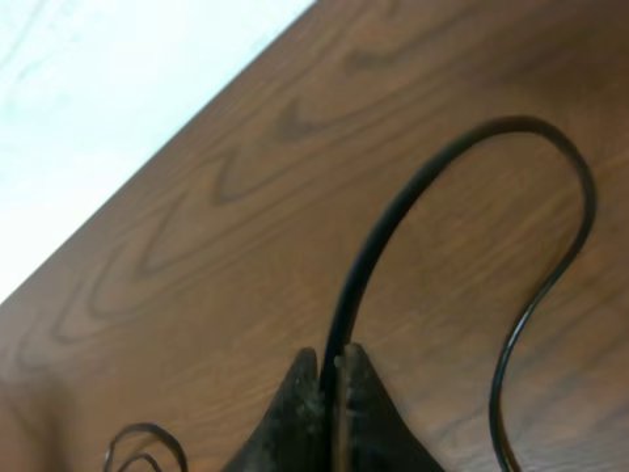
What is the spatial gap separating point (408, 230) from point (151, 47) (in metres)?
0.242

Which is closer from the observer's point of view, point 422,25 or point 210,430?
point 422,25

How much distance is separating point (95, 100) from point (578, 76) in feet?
1.170

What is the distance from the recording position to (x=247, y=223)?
0.368m

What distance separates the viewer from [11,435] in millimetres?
593

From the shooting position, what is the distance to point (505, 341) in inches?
9.57

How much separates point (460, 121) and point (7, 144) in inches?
14.63

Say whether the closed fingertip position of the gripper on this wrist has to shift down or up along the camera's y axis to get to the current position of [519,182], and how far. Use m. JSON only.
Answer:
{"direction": "up", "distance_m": 0.065}

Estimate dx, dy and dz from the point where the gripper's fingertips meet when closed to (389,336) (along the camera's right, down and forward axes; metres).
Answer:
(0.049, 0.033, 0.189)

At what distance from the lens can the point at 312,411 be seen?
7.1cm

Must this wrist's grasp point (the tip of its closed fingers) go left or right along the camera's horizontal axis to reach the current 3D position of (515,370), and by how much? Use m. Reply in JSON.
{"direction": "right", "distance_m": 0.113}

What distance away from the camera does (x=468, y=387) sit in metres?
0.252

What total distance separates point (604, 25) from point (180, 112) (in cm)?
34.0

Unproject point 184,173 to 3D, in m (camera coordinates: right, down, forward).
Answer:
(-0.129, -0.062, 0.423)

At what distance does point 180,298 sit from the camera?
410mm

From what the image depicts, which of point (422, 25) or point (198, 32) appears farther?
point (198, 32)

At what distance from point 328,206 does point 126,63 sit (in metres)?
0.197

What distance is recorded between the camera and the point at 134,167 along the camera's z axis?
0.459m

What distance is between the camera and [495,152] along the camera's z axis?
0.836 ft

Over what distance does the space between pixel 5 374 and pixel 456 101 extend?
0.701 metres

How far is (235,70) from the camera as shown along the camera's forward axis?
1.265ft

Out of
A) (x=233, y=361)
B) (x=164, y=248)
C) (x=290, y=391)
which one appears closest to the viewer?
(x=290, y=391)

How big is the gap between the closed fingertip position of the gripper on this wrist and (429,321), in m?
0.190

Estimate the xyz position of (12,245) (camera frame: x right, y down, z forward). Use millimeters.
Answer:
(-362, 12, 512)

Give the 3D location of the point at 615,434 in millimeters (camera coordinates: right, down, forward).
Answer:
(151, 100, 210)

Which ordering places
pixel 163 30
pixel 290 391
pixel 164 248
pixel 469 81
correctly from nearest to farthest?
pixel 290 391, pixel 469 81, pixel 163 30, pixel 164 248

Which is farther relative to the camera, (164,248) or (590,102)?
(164,248)
